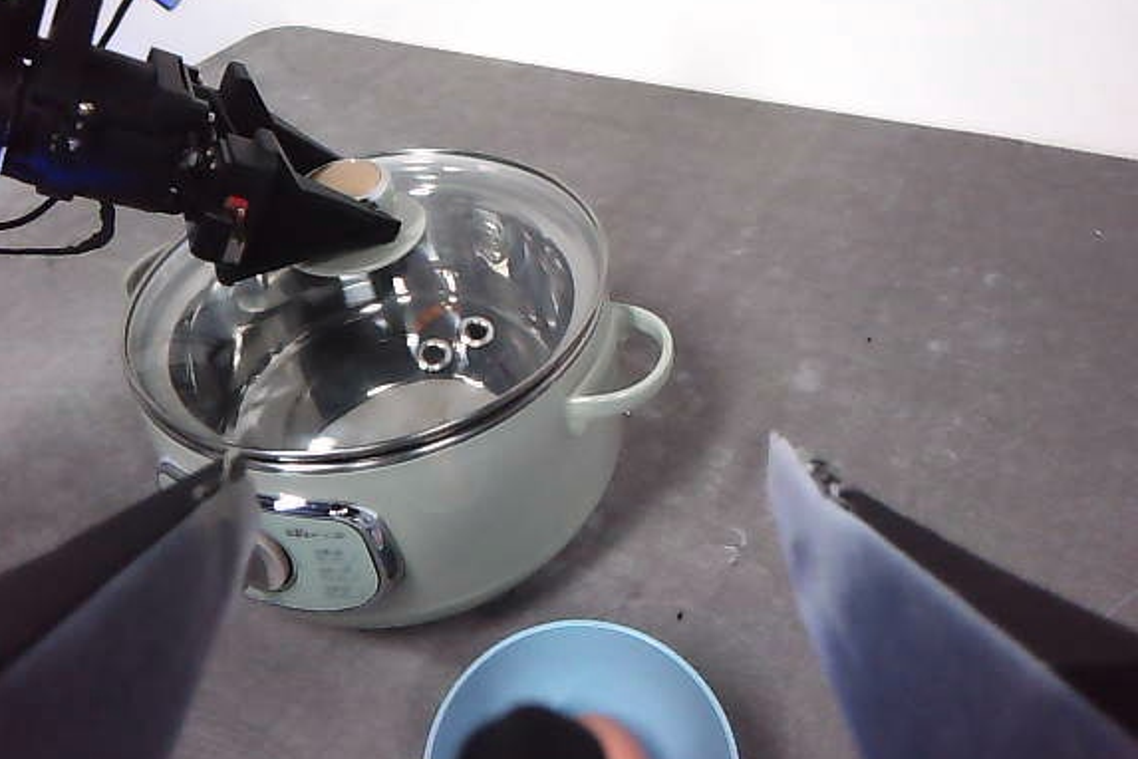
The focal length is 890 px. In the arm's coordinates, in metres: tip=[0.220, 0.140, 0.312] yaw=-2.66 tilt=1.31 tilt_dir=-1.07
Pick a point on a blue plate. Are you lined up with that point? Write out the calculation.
Blue plate: at (670, 674)
Spot straight below the gripper: below the image
Error right in the image ~ 0.051 m
Error up in the image ~ 0.117 m
Image right, in the arm's axes = (cos(yaw), sin(yaw)) = (cos(-2.66), sin(-2.66)) = (-0.886, -0.463)
Image up, in the arm's axes = (-sin(yaw), cos(yaw)) = (0.463, -0.886)
Move = error right * image right + error up * image up = 0.051 * (-0.886, -0.463) + 0.117 * (0.463, -0.886) = (0.009, -0.127) m
New position = tip + move = (0.220, 0.140) + (0.009, -0.127) = (0.229, 0.013) m
Distance to move = sqrt(0.009**2 + (-0.127)**2) = 0.127 m
Lined up (within 0.02 m)? 0.127 >= 0.02, so no
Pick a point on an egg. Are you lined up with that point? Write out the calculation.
Egg: at (612, 752)
Spot straight below the gripper: below the image
Error right in the image ~ 0.027 m
Error up in the image ~ 0.101 m
Image right, in the arm's axes = (cos(yaw), sin(yaw)) = (cos(-2.66), sin(-2.66)) = (-0.886, -0.463)
Image up, in the arm's axes = (-sin(yaw), cos(yaw)) = (0.463, -0.886)
Move = error right * image right + error up * image up = 0.027 * (-0.886, -0.463) + 0.101 * (0.463, -0.886) = (0.023, -0.102) m
New position = tip + move = (0.220, 0.140) + (0.023, -0.102) = (0.243, 0.038) m
Distance to move = sqrt(0.023**2 + (-0.102)**2) = 0.105 m
Lined up (within 0.02 m)? 0.105 >= 0.02, so no
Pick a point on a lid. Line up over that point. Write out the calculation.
Lid: at (481, 275)
Spot straight below the gripper: below the image
Error right in the image ~ -0.032 m
Error up in the image ~ 0.341 m
Image right, in the arm's axes = (cos(yaw), sin(yaw)) = (cos(-2.66), sin(-2.66)) = (-0.886, -0.463)
Image up, in the arm's axes = (-sin(yaw), cos(yaw)) = (0.463, -0.886)
Move = error right * image right + error up * image up = -0.032 * (-0.886, -0.463) + 0.341 * (0.463, -0.886) = (0.186, -0.287) m
New position = tip + move = (0.220, 0.140) + (0.186, -0.287) = (0.406, -0.147) m
Distance to move = sqrt(0.186**2 + (-0.287)**2) = 0.342 m
Already lined up (within 0.02 m)? 0.342 >= 0.02, so no
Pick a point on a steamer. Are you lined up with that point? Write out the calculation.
Steamer: at (465, 513)
Spot straight below the gripper: below the image
Error right in the image ~ -0.032 m
Error up in the image ~ 0.166 m
Image right, in the arm's axes = (cos(yaw), sin(yaw)) = (cos(-2.66), sin(-2.66)) = (-0.886, -0.463)
Image up, in the arm's axes = (-sin(yaw), cos(yaw)) = (0.463, -0.886)
Move = error right * image right + error up * image up = -0.032 * (-0.886, -0.463) + 0.166 * (0.463, -0.886) = (0.105, -0.132) m
New position = tip + move = (0.220, 0.140) + (0.105, -0.132) = (0.325, 0.008) m
Distance to move = sqrt(0.105**2 + (-0.132)**2) = 0.169 m
Lined up (within 0.02 m)? 0.169 >= 0.02, so no
